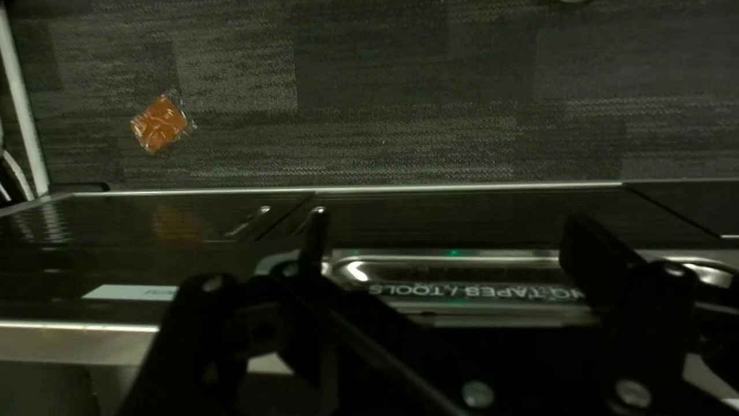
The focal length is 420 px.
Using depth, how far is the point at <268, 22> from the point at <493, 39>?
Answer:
54.1cm
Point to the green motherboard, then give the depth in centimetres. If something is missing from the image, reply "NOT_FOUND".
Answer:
NOT_FOUND
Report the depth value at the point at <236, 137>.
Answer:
113.4cm
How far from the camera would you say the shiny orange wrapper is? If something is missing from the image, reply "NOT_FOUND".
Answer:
115.2cm
